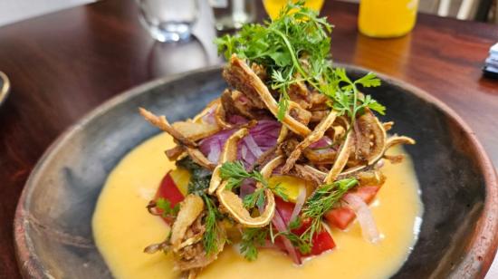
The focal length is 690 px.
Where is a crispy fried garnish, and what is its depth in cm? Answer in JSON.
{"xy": [258, 88], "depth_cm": 33.5}
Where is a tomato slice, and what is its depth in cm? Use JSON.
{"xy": [347, 213], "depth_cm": 34.4}
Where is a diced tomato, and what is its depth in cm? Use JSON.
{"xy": [317, 239], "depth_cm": 33.2}
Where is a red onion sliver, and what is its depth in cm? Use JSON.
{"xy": [284, 239], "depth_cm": 33.2}
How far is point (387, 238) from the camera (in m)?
0.336
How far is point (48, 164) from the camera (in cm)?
37.0
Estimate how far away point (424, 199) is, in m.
0.354
